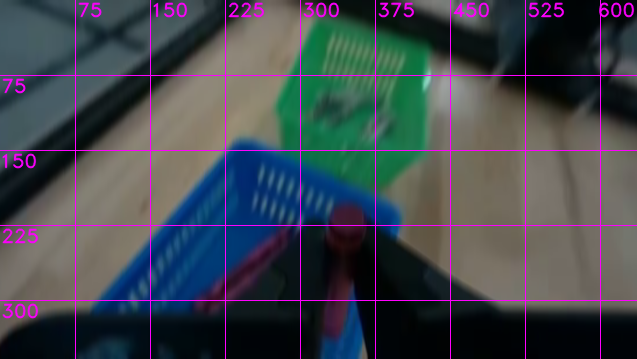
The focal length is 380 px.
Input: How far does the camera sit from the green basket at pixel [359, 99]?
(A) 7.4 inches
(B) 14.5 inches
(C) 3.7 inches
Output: (B)
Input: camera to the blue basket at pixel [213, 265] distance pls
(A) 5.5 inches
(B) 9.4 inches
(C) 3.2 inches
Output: (B)
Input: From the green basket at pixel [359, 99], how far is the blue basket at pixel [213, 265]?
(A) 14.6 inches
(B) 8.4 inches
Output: (B)
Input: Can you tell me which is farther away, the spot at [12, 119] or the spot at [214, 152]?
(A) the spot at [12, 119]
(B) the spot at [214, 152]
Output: (A)
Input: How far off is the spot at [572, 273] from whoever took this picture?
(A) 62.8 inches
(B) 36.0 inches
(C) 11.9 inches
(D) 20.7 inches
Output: (C)
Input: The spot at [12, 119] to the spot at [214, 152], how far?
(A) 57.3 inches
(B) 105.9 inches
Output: (A)
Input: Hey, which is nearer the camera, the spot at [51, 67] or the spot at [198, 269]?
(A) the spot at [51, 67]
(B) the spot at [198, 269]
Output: (B)
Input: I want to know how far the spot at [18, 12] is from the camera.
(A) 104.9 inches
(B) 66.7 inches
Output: (B)
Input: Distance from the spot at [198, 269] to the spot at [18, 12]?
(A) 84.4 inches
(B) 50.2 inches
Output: (A)
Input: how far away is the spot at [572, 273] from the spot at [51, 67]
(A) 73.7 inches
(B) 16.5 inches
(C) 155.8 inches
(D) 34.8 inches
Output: (A)
